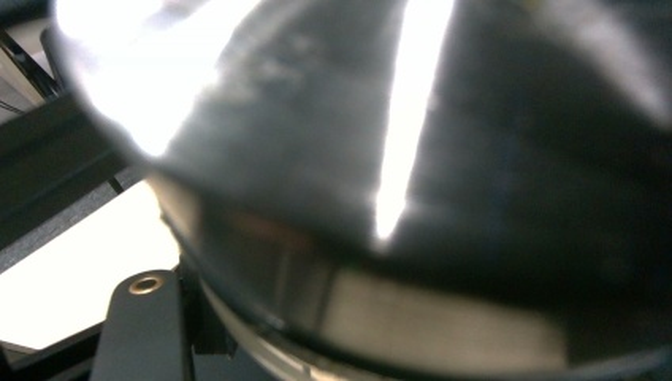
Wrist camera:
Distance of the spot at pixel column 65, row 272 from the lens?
350 millimeters.
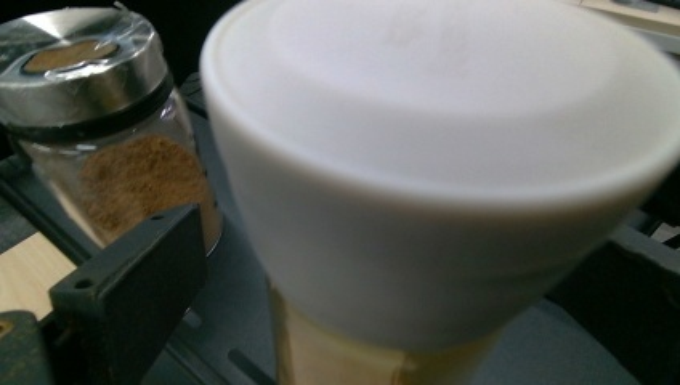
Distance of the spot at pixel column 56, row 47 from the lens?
111 millimeters.
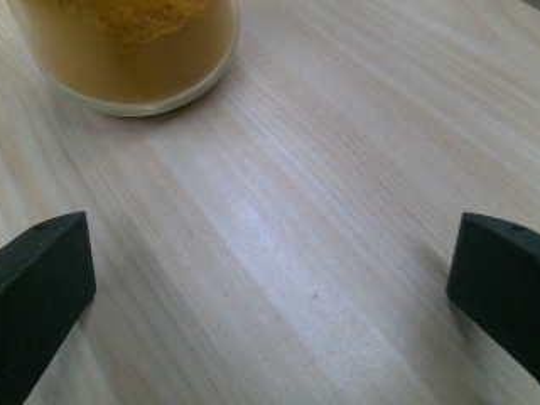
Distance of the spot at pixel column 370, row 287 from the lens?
133 millimeters.
